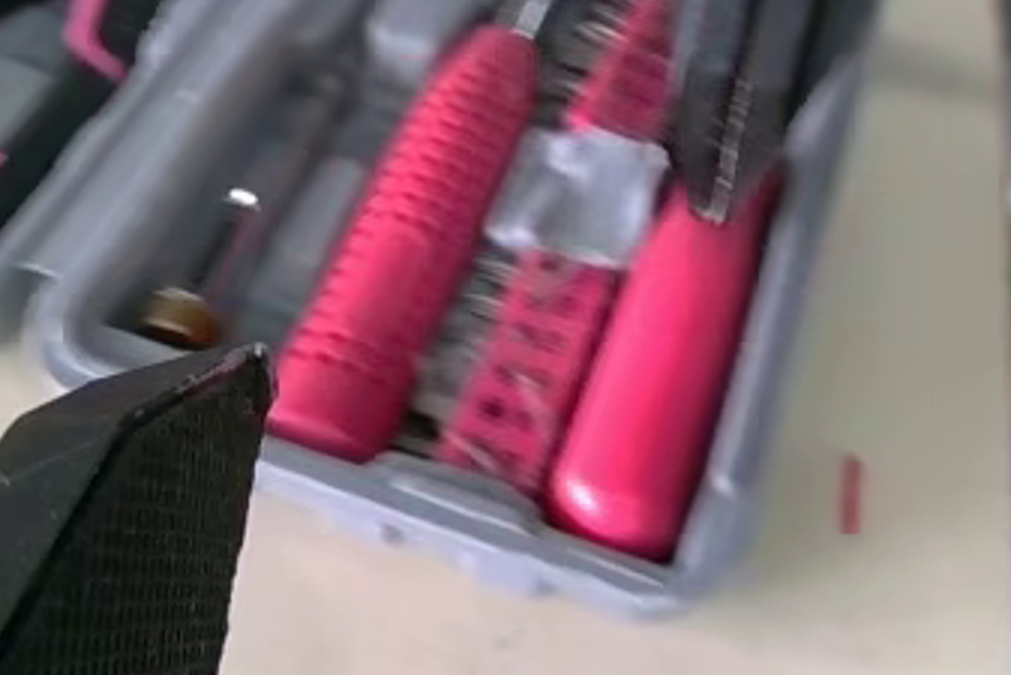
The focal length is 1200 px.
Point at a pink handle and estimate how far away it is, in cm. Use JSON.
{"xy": [631, 460], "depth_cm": 18.1}
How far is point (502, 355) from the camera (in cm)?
19.1
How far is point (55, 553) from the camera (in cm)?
6.4
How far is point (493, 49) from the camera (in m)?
0.227
